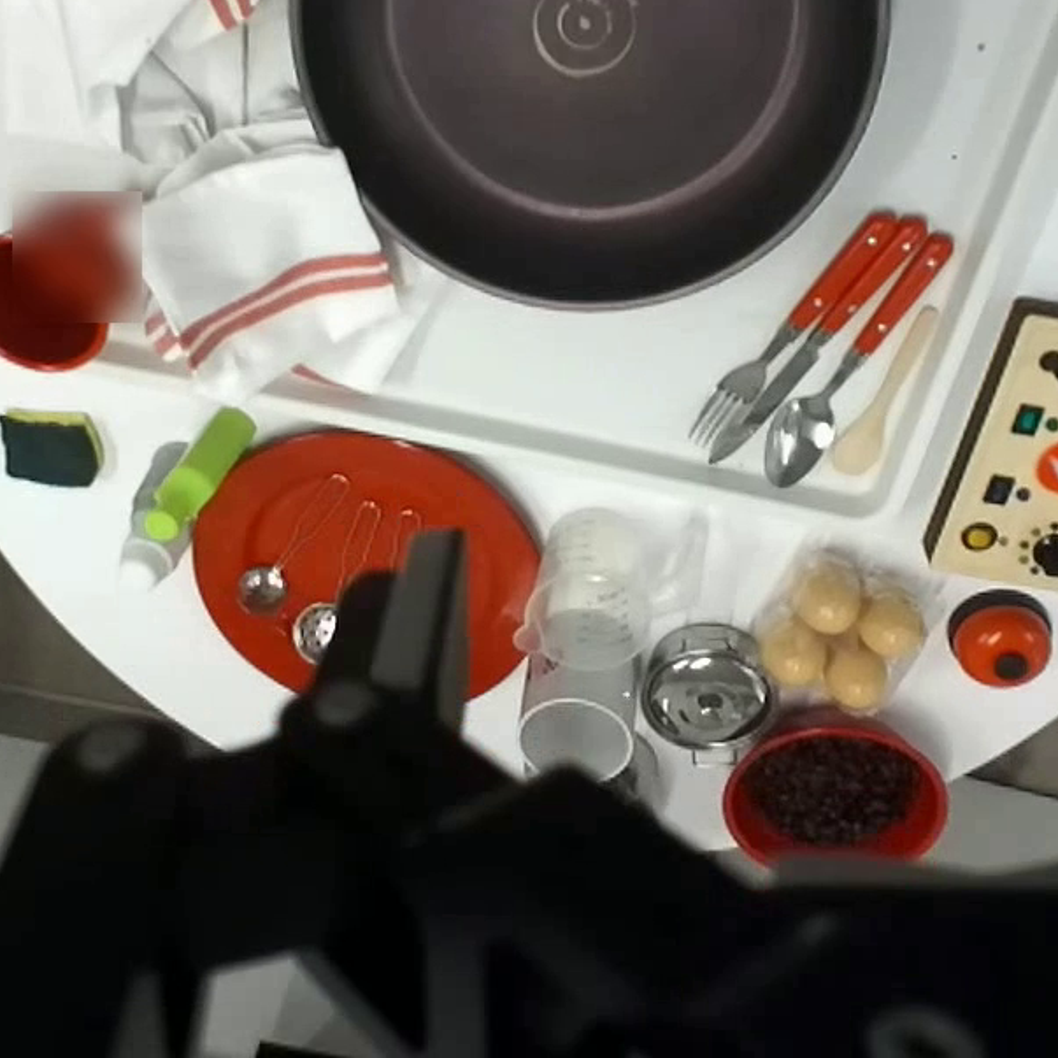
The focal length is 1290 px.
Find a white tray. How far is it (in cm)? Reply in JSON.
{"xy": [972, 6], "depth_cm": 69.4}
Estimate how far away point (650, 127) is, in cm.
74.7
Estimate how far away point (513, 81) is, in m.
0.74
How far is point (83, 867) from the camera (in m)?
0.09
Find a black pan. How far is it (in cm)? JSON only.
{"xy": [586, 148], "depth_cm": 75.7}
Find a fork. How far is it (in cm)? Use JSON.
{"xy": [823, 286], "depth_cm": 78.0}
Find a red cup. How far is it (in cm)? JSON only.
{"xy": [34, 323], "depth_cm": 79.4}
